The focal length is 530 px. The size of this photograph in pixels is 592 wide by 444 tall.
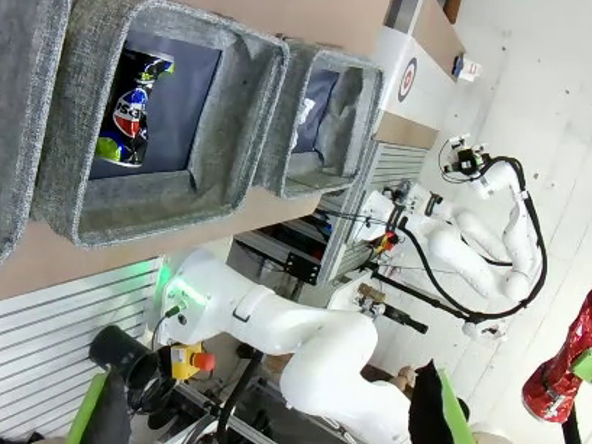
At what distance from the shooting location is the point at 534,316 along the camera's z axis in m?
3.344

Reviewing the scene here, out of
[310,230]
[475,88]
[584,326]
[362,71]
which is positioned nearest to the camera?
[584,326]

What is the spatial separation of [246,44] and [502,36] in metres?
3.241

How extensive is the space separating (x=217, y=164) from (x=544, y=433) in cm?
356.4

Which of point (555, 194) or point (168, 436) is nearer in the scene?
point (168, 436)

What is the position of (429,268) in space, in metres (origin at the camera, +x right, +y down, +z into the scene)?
(0.527, 0.178, 2.024)

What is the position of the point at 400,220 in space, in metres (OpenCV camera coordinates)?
(0.419, -0.008, 2.080)

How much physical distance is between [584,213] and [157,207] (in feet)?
10.849

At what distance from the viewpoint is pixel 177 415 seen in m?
1.179

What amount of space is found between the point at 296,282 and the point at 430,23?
1.246 metres

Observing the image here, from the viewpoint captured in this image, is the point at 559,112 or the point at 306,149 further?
the point at 559,112

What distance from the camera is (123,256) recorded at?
0.611 m

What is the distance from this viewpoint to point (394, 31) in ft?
5.942

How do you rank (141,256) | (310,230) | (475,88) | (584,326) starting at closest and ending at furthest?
(584,326) < (141,256) < (310,230) < (475,88)

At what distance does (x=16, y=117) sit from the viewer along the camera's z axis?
32.9 centimetres

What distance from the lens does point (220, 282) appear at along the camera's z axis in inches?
38.73

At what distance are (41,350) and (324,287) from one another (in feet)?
4.768

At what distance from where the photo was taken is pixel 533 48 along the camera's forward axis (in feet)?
10.462

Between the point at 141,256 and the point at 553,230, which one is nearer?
the point at 141,256

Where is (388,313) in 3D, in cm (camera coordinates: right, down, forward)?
(45.9, 44.2, 252.8)

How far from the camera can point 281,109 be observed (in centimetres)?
70.1

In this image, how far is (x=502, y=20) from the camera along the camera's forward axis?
3.259m

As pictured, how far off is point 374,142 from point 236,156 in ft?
4.394
